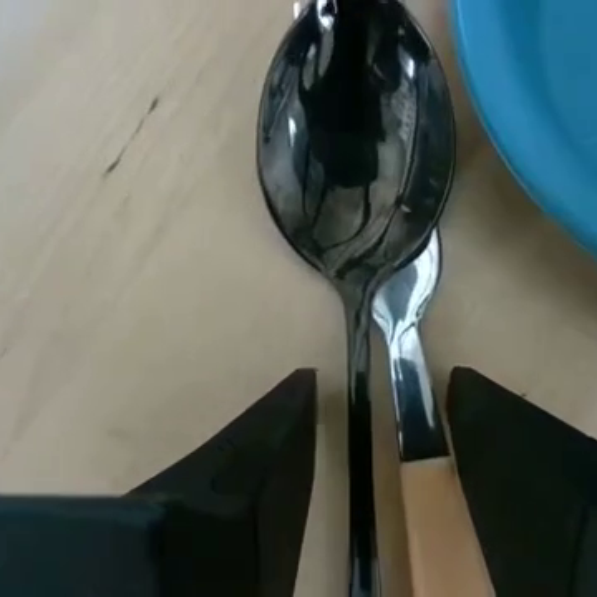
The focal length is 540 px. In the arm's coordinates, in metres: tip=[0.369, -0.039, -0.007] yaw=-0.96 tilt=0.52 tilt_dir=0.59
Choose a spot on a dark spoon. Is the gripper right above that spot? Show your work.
Dark spoon: at (359, 150)
Spot straight below the gripper: (379, 397)
Error right in the image ≈ -0.004 m
Error up in the image ≈ 0.049 m
Image right, in the arm's axes = (cos(yaw), sin(yaw)) = (cos(-0.96), sin(-0.96)) = (0.574, -0.819)
Image up, in the arm's axes = (-sin(yaw), cos(yaw)) = (0.819, 0.574)
Move = error right × image right + error up × image up = -0.004 × (0.574, -0.819) + 0.049 × (0.819, 0.574) = (0.038, 0.031) m
Target = tip + move = (0.369, -0.039) + (0.038, 0.031) = (0.407, -0.008) m
Length of the move = √(0.038² + 0.031²) = 0.049 m
Lined up (within 0.02 m)? 0.049 ≥ 0.02, so no
